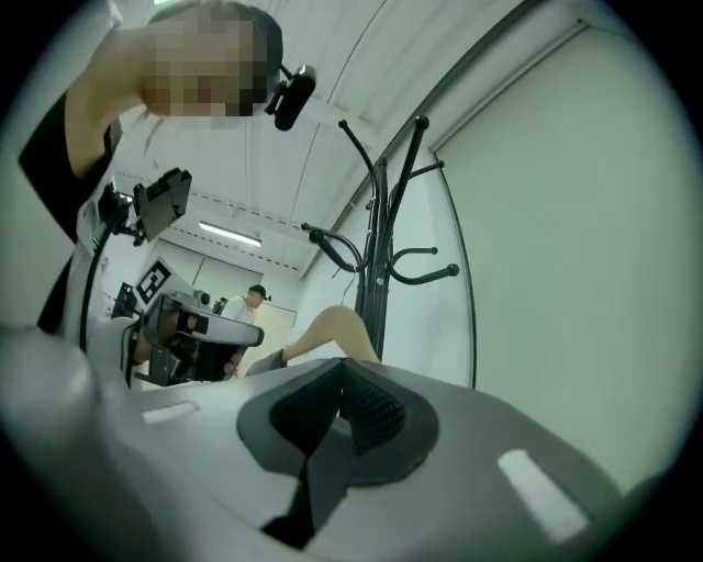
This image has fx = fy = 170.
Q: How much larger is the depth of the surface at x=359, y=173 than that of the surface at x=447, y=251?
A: 76.2 cm farther.
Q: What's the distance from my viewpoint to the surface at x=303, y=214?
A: Maybe 230.8 cm.
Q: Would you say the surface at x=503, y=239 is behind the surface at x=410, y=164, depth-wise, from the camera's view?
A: yes
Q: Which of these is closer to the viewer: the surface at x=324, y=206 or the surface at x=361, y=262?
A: Closer: the surface at x=361, y=262
